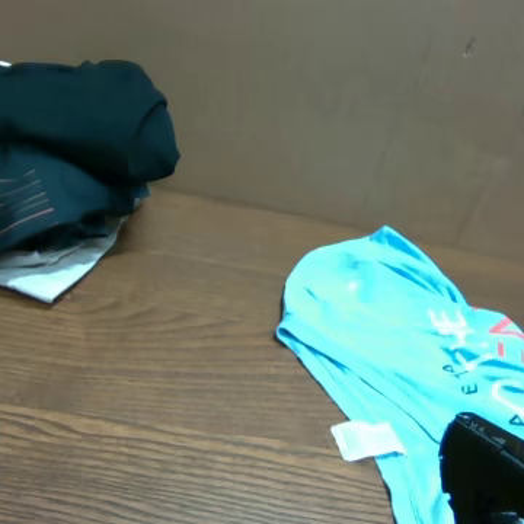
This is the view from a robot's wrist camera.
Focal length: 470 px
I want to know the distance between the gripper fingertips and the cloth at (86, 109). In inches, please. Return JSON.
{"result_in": 13.8}
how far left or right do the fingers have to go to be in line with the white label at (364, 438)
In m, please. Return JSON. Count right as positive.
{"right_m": 0.097}
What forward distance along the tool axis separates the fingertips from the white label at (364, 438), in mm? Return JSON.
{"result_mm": 166}
